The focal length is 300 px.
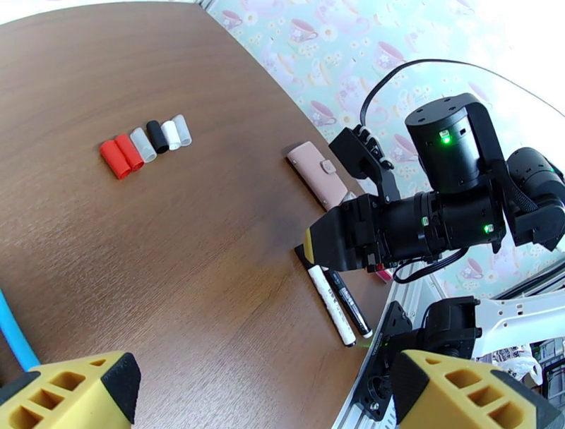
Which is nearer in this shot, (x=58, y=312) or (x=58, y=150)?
(x=58, y=312)

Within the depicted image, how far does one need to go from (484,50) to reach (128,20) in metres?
0.629

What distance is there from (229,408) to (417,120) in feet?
0.916

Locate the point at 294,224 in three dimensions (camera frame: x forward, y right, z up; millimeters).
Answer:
(376, 31, -1)

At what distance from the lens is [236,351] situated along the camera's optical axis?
0.252 meters

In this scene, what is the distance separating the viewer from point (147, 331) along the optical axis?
212mm

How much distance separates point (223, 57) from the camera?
45.8cm

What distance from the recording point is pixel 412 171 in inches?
21.46

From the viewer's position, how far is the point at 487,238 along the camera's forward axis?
0.187 m

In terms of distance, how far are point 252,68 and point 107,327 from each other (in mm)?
487

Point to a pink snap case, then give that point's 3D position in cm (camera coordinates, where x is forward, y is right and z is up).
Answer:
(319, 174), at (43.8, 7.5, 7.3)

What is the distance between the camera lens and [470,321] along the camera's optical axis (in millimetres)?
274

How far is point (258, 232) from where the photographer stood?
33.3cm

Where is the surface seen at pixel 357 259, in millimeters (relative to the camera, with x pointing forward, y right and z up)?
(261, 80, -32)

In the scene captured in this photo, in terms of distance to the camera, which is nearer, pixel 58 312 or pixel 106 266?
pixel 58 312

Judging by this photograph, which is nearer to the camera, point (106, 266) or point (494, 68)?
point (106, 266)

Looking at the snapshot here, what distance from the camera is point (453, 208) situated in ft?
0.665

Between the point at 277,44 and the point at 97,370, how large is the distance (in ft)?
2.160
